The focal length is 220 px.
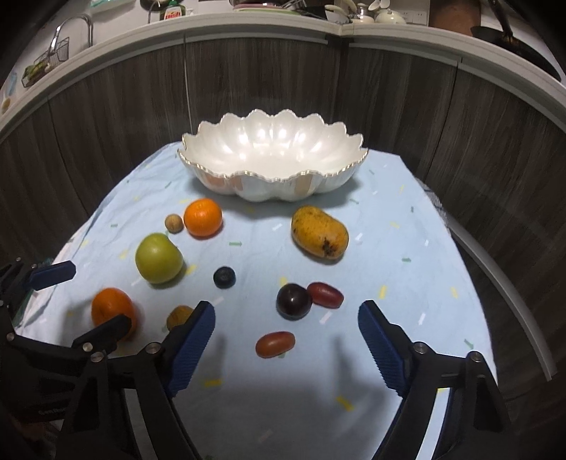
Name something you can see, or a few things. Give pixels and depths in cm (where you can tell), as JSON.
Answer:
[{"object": "blotchy yellow mango", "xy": [320, 233], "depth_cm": 20.1}, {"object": "pearly white bowl", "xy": [272, 176]}, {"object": "small dark berry", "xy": [224, 277], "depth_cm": 18.9}, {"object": "wrinkled pale blue cloth", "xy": [389, 247], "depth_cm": 23.2}]

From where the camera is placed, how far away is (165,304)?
17.3 centimetres

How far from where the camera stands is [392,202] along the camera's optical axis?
0.964ft

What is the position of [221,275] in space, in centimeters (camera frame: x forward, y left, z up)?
(19.0, 5.9, -2.9)

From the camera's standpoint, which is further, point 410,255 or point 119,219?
point 119,219

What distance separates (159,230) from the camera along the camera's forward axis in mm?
237

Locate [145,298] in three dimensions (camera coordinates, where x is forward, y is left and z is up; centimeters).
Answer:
(17.5, 13.7, -5.3)

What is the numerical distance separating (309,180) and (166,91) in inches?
18.07

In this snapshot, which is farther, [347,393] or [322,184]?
[322,184]

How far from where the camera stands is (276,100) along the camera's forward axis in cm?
51.3

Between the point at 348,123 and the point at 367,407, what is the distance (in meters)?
0.669

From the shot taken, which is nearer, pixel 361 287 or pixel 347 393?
pixel 347 393

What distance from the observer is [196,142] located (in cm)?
30.5

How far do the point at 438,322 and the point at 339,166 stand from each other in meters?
0.261

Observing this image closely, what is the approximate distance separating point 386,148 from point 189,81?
518 millimetres

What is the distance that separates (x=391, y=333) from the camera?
7.7cm

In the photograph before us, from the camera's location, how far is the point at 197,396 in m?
0.121

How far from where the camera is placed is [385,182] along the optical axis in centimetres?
33.5
